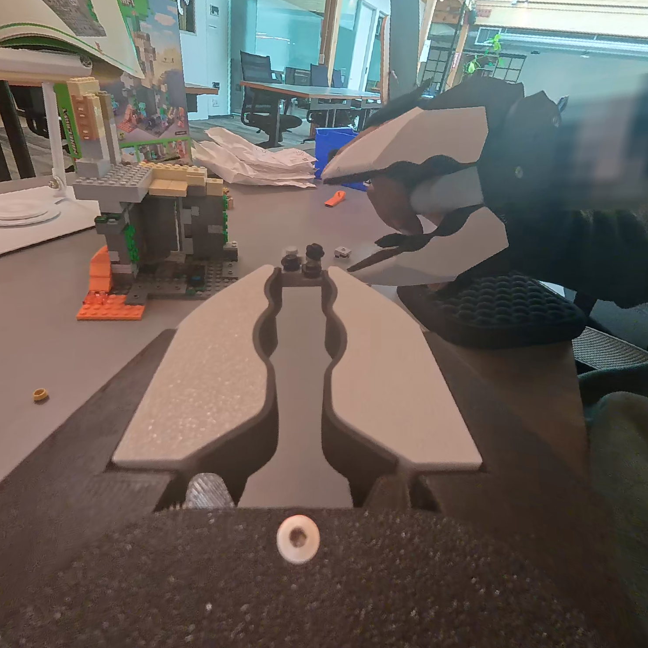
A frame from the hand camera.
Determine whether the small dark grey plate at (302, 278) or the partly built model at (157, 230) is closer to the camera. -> The small dark grey plate is nearer the lens.
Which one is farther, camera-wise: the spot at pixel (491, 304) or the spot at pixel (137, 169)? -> It would be the spot at pixel (491, 304).
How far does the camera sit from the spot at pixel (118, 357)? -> Close to 10.0 inches.
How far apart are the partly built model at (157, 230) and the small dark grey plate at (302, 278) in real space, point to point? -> Around 11.2 inches.
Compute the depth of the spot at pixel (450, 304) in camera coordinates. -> It's roughly 13.8 inches from the lens.
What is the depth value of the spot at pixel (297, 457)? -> 8.5 inches, roughly.
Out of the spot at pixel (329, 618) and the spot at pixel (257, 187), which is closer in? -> The spot at pixel (329, 618) is nearer the lens.
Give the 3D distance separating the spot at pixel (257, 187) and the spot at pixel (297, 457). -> Roughly 21.6 inches in a straight line.
